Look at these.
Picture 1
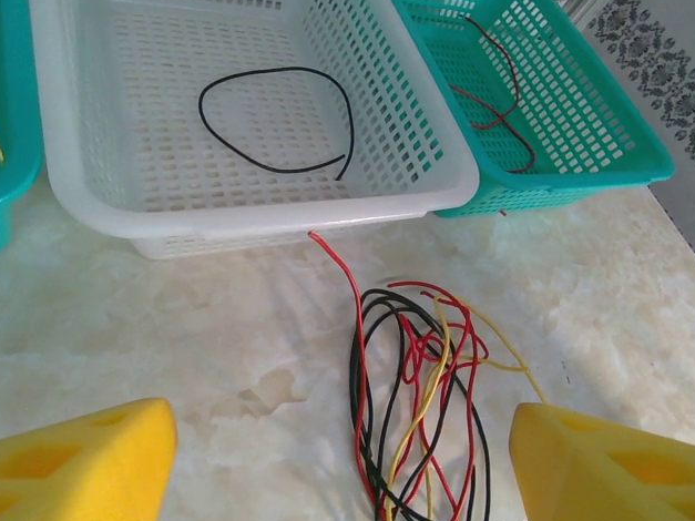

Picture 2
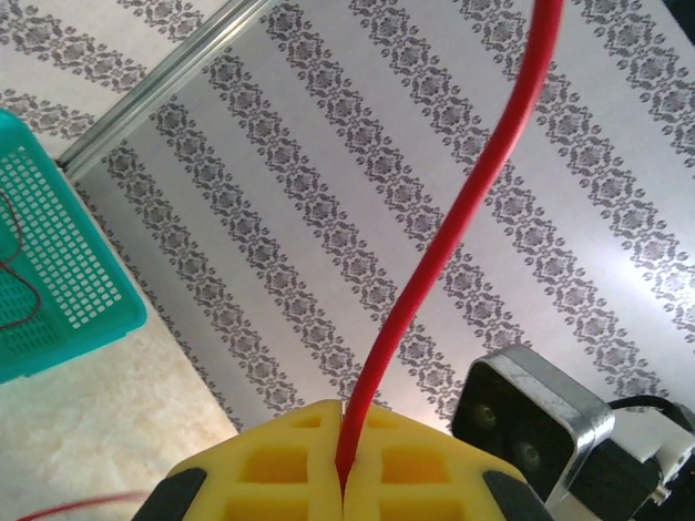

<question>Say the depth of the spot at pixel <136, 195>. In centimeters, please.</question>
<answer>82.6</answer>
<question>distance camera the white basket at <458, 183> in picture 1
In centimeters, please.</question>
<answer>30.5</answer>
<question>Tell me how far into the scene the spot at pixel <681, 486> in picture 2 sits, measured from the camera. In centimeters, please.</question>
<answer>17.7</answer>
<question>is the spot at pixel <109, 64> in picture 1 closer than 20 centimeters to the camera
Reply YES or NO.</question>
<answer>NO</answer>
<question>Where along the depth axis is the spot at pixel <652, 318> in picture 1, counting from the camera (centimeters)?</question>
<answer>47.7</answer>
